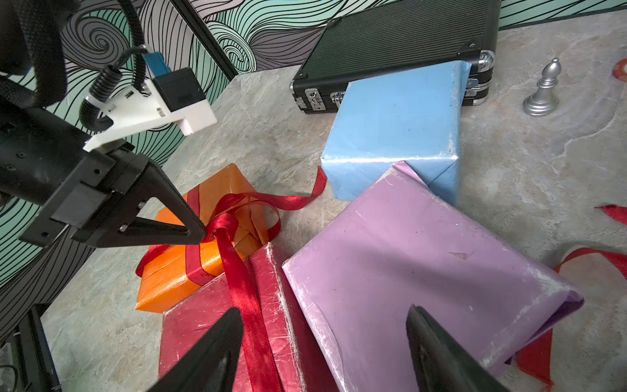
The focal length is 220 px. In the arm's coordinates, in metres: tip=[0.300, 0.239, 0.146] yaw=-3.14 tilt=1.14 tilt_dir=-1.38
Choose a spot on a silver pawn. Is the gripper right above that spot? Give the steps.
Silver pawn: pixel (540, 102)
Where the gripper would land: (357, 337)
Gap right in the image ≈ 0.220 m
Gap up in the image ≈ 0.216 m
Image right, in the arm's axes = (cos(yaw), sin(yaw)) = (cos(-3.14), sin(-3.14)) = (-1.000, -0.002)
Image up, in the arm's axes = (-sin(yaw), cos(yaw)) = (0.002, -1.000)
Move = gap right * image right + gap up * image up = 0.220 * (-1.000, -0.002) + 0.216 * (0.002, -1.000) = (-0.220, -0.216) m
Target = tip + move = (0.300, 0.239) + (-0.220, -0.216) = (0.080, 0.023) m
Distance to move = sqrt((-0.220)^2 + (-0.216)^2) = 0.308 m
Lined up (within 0.02 m)? 0.308 >= 0.02, so no
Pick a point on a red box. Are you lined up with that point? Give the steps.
Red box: pixel (190, 319)
Where the gripper would land: (357, 337)
Gap right in the image ≈ -0.158 m
Gap up in the image ≈ 0.018 m
Image right, in the arm's axes = (cos(yaw), sin(yaw)) = (cos(-3.14), sin(-3.14)) = (-1.000, -0.002)
Image up, in the arm's axes = (-sin(yaw), cos(yaw)) = (0.002, -1.000)
Move = gap right * image right + gap up * image up = -0.158 * (-1.000, -0.002) + 0.018 * (0.002, -1.000) = (0.158, -0.018) m
Target = tip + move = (0.300, 0.239) + (0.158, -0.018) = (0.458, 0.221) m
Distance to move = sqrt(0.158^2 + (-0.018)^2) = 0.159 m
Lined up (within 0.02 m)? 0.159 >= 0.02, so no
